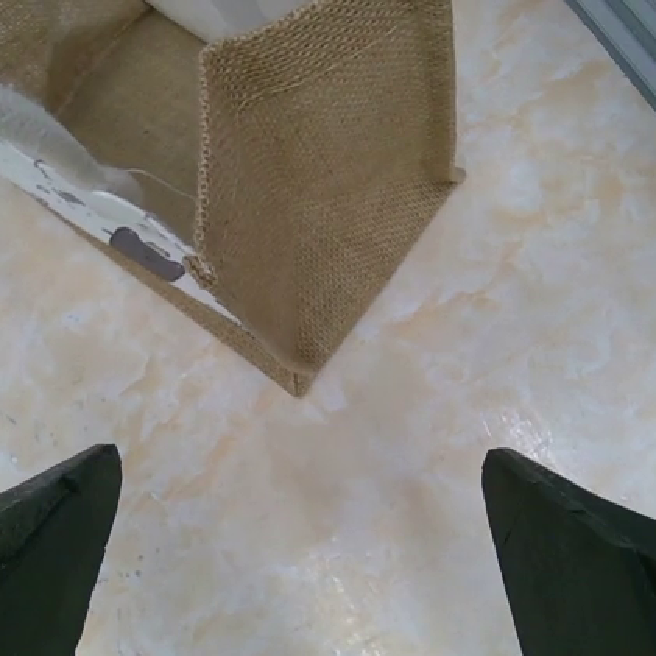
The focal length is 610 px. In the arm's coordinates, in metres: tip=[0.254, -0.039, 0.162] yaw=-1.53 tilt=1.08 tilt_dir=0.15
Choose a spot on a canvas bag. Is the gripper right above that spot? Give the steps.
Canvas bag: at (260, 170)
Spot straight below the gripper: (369, 480)
Offset right in the image ~ -0.019 m
Offset up in the image ~ 0.093 m
Image right, in the arm's axes = (cos(yaw), sin(yaw)) = (cos(-1.53), sin(-1.53)) = (0.041, -0.999)
Image up, in the arm's axes = (-sin(yaw), cos(yaw)) = (0.999, 0.041)
Move = offset right * image right + offset up * image up = -0.019 * (0.041, -0.999) + 0.093 * (0.999, 0.041) = (0.092, 0.023) m
Target = tip + move = (0.254, -0.039) + (0.092, 0.023) = (0.346, -0.016) m
Length of the move = sqrt(0.092**2 + 0.023**2) = 0.095 m
Lined up (within 0.02 m)? 0.095 >= 0.02, so no
